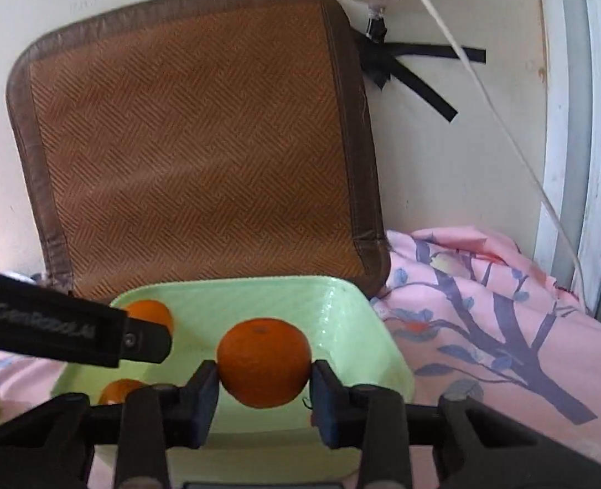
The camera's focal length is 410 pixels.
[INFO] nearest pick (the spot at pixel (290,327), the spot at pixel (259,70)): spot at pixel (290,327)
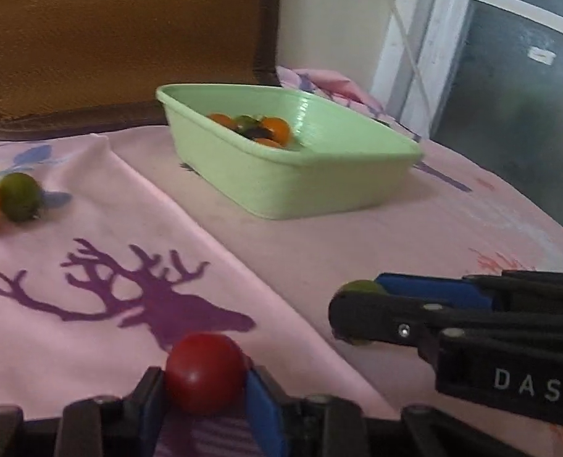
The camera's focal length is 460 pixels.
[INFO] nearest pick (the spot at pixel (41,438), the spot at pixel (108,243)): spot at pixel (41,438)
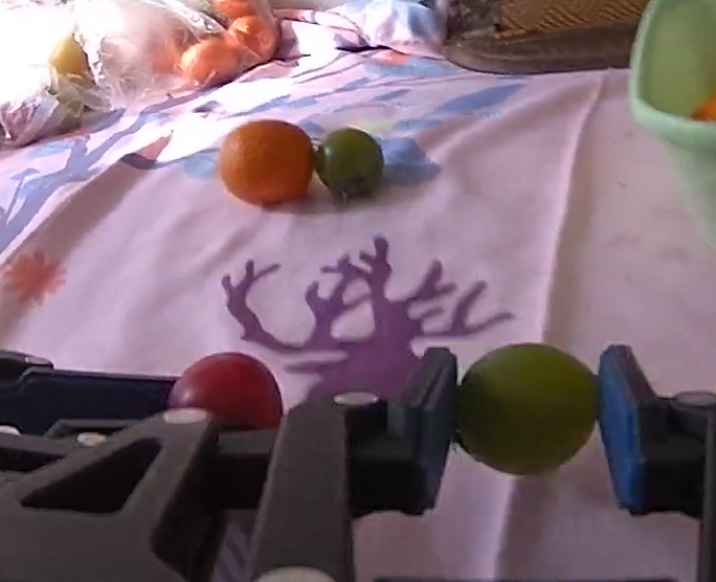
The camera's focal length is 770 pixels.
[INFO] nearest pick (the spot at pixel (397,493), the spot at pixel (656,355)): spot at pixel (397,493)
